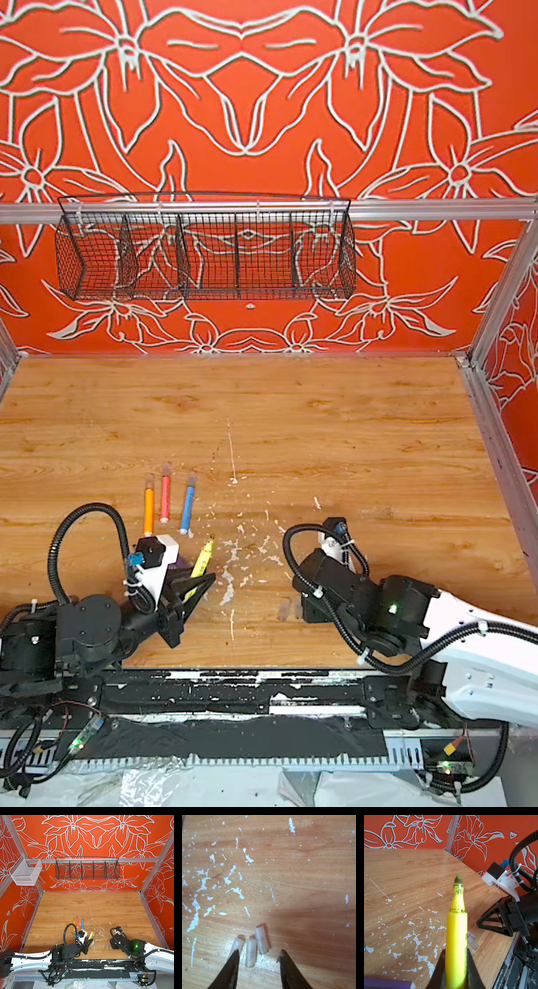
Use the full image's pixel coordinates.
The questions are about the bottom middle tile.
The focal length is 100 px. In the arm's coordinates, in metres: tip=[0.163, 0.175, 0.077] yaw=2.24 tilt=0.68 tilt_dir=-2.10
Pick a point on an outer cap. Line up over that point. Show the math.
Outer cap: at (236, 944)
Spot straight below the gripper: (269, 939)
Gap right in the image ≈ -0.054 m
Gap up in the image ≈ -0.008 m
Image right, in the arm's axes = (cos(yaw), sin(yaw)) = (cos(2.24), sin(2.24)) = (-0.620, 0.784)
Image up, in the arm's axes = (-sin(yaw), cos(yaw)) = (-0.784, -0.620)
Move = gap right × image right + gap up × image up = -0.054 × (-0.620, 0.784) + (-0.008) × (-0.784, -0.620) = (0.040, -0.037) m
New position = tip + move = (0.163, 0.175) + (0.040, -0.037) = (0.203, 0.138) m
Distance to move = √(0.040² + (-0.037)²) = 0.054 m
Lined up already (within 0.02 m)? 0.054 ≥ 0.02, so no
